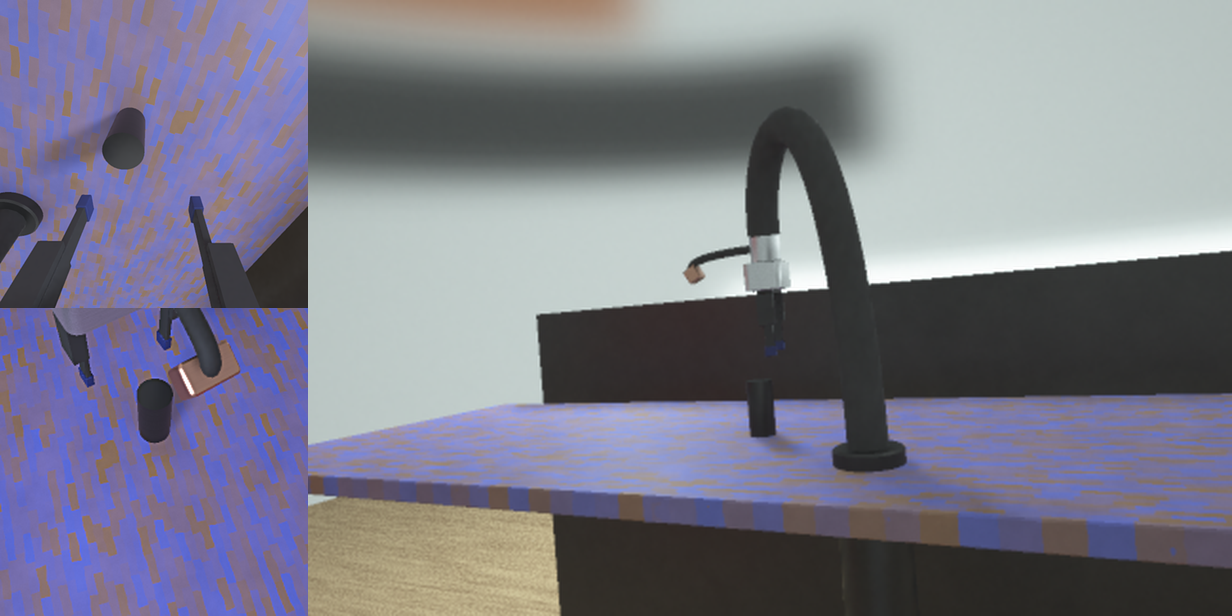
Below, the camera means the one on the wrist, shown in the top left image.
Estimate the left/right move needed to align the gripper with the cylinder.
Left by 16 mm
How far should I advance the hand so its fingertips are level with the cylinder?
40 mm
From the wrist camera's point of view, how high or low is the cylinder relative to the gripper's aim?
Up by 42 mm
